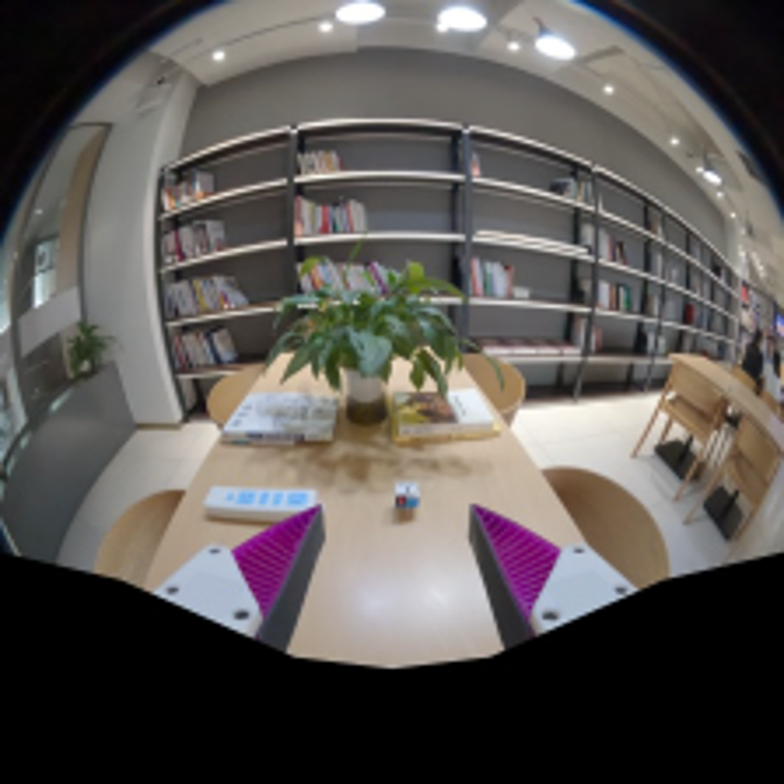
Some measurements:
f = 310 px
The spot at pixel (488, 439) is 0.000 m above the table.
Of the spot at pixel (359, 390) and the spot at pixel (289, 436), the spot at pixel (289, 436) is lower.
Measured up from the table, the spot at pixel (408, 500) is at 0.036 m.
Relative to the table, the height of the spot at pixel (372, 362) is 0.201 m.
